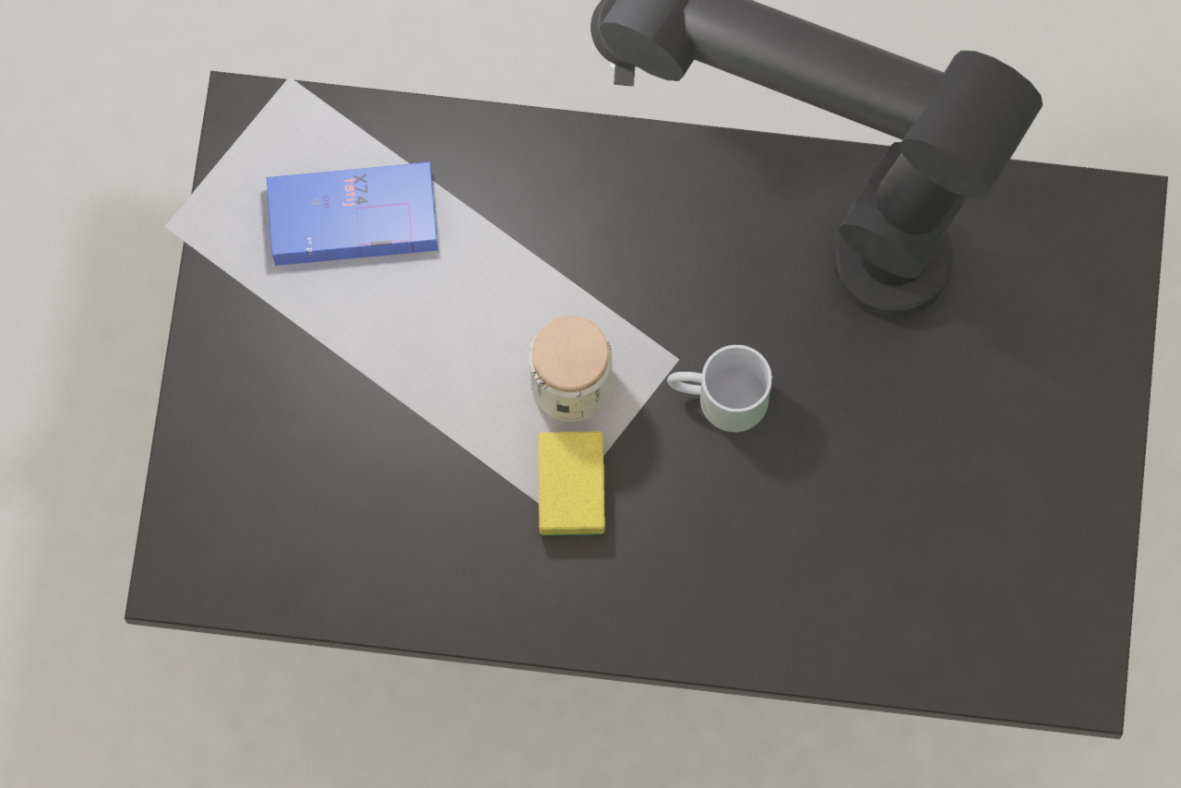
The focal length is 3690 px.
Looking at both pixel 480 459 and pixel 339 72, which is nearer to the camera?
pixel 480 459

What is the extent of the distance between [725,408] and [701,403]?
7.5 centimetres

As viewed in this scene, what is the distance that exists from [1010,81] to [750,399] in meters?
0.61

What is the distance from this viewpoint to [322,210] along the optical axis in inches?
157.65

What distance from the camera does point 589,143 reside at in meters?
4.07

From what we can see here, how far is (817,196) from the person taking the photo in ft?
13.28

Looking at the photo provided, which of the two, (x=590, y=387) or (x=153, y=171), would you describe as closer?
(x=590, y=387)

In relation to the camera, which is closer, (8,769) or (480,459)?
(480,459)

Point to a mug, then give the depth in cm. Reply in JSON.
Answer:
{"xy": [730, 388], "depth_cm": 398.3}

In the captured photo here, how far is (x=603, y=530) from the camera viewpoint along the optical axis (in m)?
3.92

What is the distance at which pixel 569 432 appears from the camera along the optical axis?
3.94m

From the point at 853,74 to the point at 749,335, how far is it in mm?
529

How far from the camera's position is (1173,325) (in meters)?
4.66

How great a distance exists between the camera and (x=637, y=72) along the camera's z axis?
4.76 m

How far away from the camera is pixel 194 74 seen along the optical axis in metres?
4.76

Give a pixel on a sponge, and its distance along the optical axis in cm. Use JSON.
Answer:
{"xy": [571, 483], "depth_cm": 392.5}

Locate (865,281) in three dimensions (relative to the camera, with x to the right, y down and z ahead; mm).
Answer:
(298, -121, 3983)

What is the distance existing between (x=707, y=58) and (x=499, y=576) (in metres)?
0.65

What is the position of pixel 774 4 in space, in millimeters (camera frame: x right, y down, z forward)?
(239, -506, 4783)
